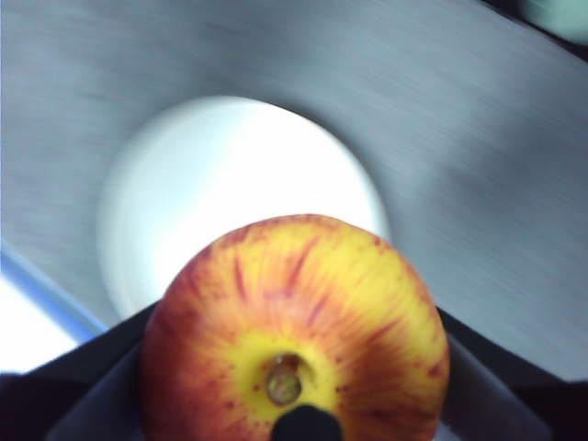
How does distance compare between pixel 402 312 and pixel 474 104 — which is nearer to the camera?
pixel 402 312

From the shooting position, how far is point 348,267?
0.272 ft

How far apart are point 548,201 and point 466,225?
5.5cm

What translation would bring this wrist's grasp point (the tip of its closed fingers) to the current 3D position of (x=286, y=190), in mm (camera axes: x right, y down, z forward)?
(-12, -51, 190)

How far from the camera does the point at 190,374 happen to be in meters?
0.08

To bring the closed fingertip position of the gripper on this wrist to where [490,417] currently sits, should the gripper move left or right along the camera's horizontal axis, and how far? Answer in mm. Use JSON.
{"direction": "right", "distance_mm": 37}

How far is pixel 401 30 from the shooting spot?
30.2cm

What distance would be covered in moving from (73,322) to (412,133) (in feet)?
1.02

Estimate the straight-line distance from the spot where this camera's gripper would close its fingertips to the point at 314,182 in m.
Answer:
0.19

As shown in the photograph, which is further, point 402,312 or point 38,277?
point 38,277

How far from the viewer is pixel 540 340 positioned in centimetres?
28.3

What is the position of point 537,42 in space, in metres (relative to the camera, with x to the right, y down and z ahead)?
(0.163, -0.122, 0.286)

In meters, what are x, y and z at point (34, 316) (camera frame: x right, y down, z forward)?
(-0.226, 0.083, 0.352)

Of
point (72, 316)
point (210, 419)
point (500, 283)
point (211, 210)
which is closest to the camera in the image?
point (210, 419)

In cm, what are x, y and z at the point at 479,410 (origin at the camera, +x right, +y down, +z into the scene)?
(3.8, 4.1, 8.9)

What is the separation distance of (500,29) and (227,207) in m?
0.23

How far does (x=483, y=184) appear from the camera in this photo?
11.45 inches

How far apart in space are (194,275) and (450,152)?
0.825 ft

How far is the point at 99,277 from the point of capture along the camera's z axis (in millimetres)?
338

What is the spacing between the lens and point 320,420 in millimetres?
61

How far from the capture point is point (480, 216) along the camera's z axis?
0.29 meters

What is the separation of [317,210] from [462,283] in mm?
114

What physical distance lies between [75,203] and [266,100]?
17.9cm

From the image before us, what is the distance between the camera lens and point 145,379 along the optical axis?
0.09 m

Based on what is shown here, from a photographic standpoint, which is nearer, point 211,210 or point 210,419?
point 210,419

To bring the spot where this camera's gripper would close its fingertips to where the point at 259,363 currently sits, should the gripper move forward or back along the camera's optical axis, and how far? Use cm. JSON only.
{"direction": "back", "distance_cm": 4.2}

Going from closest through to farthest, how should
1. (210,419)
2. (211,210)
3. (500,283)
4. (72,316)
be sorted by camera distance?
(210,419) < (500,283) < (211,210) < (72,316)
